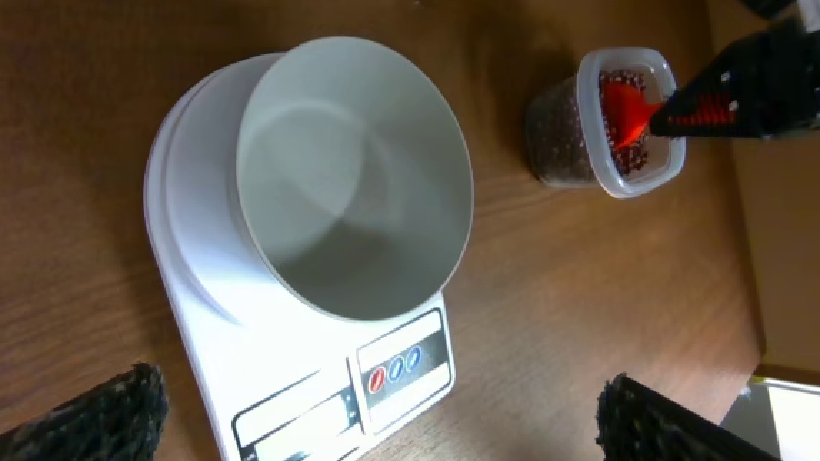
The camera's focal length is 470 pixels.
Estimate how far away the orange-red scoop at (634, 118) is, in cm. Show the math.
True size ≈ 4.9 cm
Edges: (634, 86), (634, 142)
Size in pixels = 142 − 86 = 56 px
Distance = focal length × true size ÷ size in pixels = 470 × 4.9 ÷ 56 = 41.1 cm
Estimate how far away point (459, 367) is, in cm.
33.7
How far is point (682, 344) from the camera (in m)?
0.576
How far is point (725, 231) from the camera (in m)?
0.698
